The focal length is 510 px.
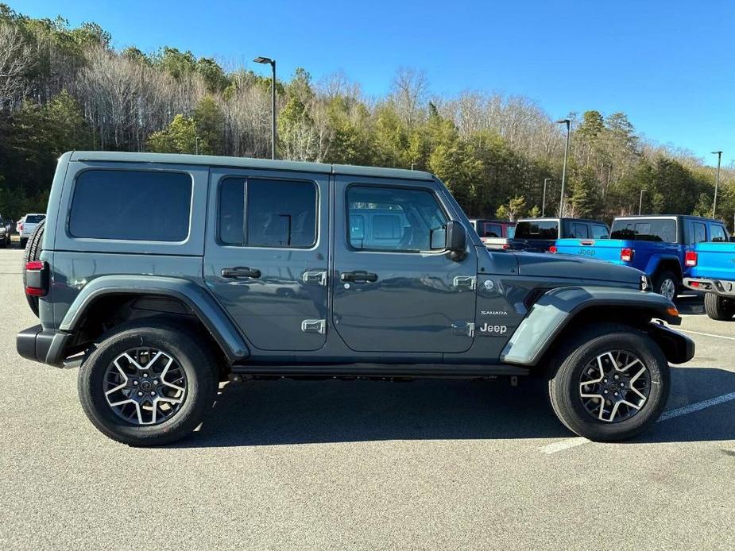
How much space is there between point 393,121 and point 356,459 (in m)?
77.6

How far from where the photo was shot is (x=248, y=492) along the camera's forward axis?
298 cm

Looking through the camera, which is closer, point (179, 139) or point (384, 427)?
point (384, 427)

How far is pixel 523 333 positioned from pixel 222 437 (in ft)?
7.72

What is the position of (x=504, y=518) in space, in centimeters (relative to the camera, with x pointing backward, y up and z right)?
(-278, -133, 75)

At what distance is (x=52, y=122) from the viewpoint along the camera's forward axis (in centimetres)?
4484

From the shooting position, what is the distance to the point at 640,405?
3.80 m

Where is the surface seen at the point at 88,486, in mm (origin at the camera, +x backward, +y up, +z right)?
(-2992, -1249, -1651)

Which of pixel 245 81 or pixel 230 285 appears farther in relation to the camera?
pixel 245 81

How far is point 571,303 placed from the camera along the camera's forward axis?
3658mm

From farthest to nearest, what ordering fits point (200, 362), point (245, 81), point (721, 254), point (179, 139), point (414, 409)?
point (245, 81)
point (179, 139)
point (721, 254)
point (414, 409)
point (200, 362)

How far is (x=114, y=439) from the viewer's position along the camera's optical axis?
3570mm

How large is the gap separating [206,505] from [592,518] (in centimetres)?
215

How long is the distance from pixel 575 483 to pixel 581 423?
66cm

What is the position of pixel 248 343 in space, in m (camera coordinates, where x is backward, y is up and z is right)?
(-3.64, -0.49, -0.86)

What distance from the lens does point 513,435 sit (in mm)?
3906

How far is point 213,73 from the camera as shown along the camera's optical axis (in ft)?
249

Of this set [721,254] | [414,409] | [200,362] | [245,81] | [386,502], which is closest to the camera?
[386,502]

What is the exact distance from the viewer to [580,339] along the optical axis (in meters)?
3.79

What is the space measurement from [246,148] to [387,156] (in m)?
18.2

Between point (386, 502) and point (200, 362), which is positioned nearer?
point (386, 502)

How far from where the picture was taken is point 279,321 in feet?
11.9

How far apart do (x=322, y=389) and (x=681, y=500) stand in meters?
2.99
